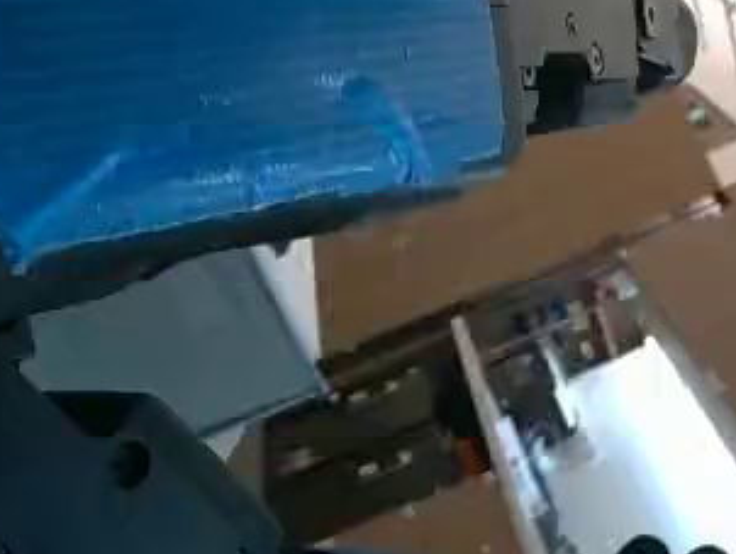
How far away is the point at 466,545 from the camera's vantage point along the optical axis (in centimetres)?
267.6

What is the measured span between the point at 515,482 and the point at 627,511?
368 millimetres

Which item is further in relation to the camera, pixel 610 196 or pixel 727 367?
pixel 610 196

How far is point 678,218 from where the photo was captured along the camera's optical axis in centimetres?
344.3

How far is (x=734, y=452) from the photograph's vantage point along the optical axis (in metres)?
2.48

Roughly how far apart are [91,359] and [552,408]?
2270mm

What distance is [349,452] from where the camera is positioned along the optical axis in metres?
3.11

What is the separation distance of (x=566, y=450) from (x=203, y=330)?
2.20 metres

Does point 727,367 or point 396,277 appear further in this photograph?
point 396,277

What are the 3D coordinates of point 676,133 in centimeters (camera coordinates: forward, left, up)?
(384.0, -126.2, 59.2)

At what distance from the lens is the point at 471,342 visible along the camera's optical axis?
3.35 metres

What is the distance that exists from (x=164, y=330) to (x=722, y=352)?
6.833 ft

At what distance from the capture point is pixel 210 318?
1116mm

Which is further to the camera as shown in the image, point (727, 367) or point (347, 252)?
point (347, 252)

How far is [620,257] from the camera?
3371mm

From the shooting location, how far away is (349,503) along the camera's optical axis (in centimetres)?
292.2

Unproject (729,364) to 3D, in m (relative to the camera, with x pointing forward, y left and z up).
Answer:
(2.704, -1.070, -0.256)

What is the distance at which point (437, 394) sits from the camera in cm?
321.5

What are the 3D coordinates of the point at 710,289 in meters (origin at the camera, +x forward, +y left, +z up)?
(3.003, -1.114, -0.036)

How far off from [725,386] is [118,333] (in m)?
2.00

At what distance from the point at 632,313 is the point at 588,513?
80.2 centimetres
